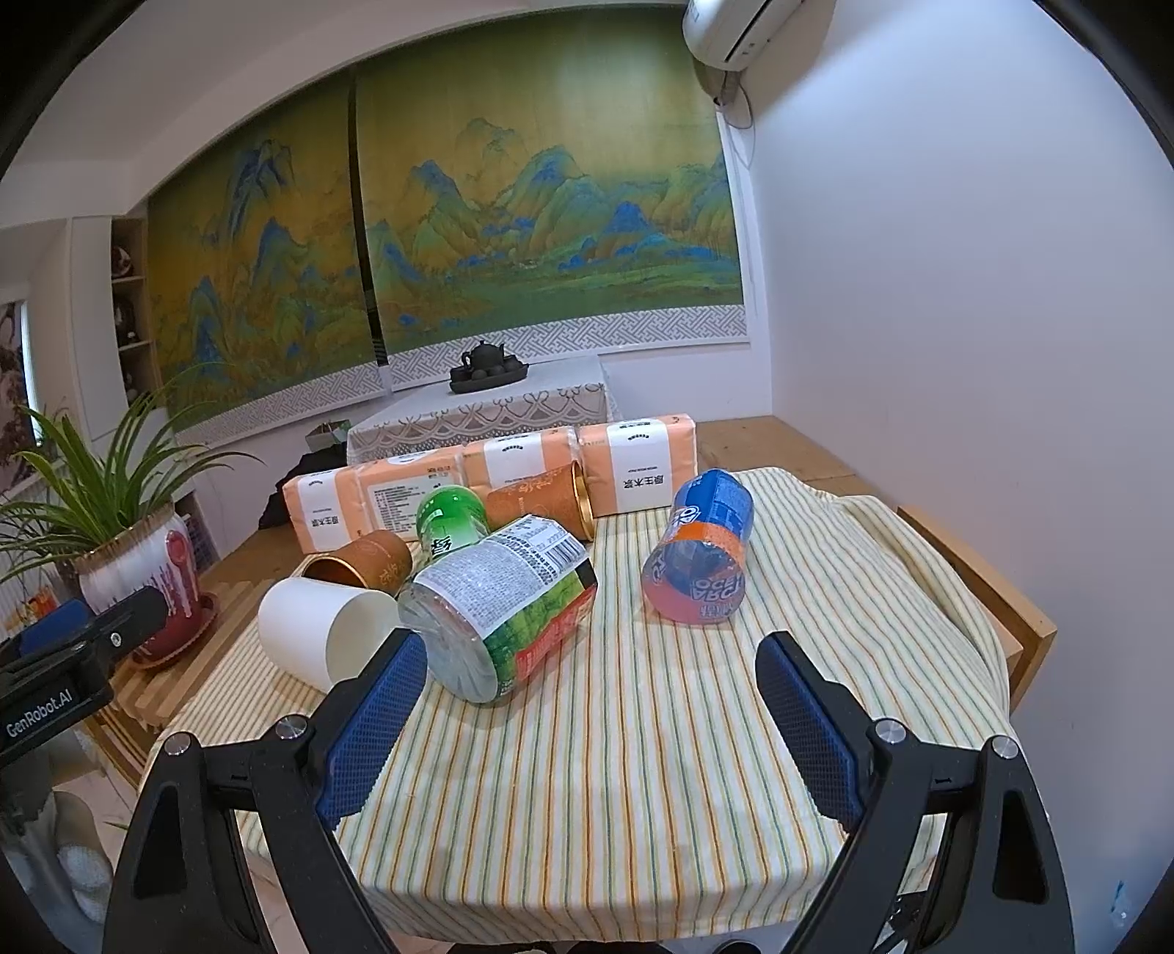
<question>Panning which way, left or right, would be sensible if you want the cup centred in the shot?</question>
<answer>Left.</answer>
<question>For a person facing the camera, which one is on their right, the blue-orange bottle at 701,551 or the cup?</question>
<answer>The cup.</answer>
